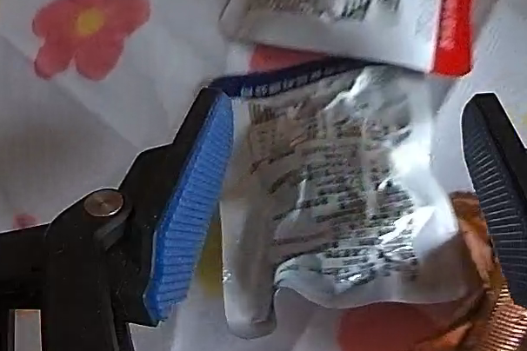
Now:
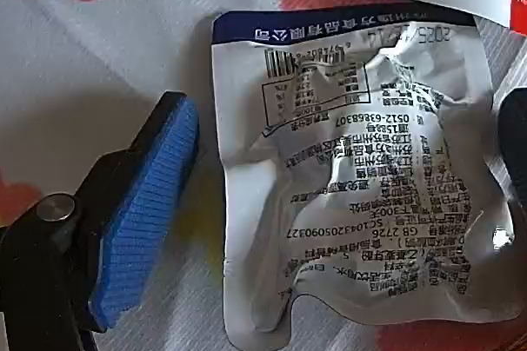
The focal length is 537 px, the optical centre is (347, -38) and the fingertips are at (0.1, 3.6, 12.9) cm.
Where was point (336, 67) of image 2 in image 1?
[302, 111]
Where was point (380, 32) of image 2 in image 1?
[339, 79]
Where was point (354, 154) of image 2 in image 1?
[315, 177]
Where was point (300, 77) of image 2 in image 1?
[274, 122]
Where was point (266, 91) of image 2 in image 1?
[251, 136]
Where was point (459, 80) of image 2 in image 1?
[403, 112]
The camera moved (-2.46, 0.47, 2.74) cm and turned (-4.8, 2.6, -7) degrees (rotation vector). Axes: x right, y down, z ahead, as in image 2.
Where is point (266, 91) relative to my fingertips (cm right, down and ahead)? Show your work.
In image 1: (251, 136)
Lens distortion: too large to triangulate
Depth ≈ 11.9 cm
Right of the camera = (x − centre x) × depth / focal length = (266 − 347) × 11.9 / 537 = -1.8 cm
Down from the camera = (y − centre y) × depth / focal length = (91 − (-38)) × 11.9 / 537 = 2.9 cm
Offset = (right, down, depth) − fingertips = (-1.8, 2.9, 11.9) − (0.1, 3.6, 12.9) = (-1.9, -0.7, -1.0) cm
Between the fingers? yes
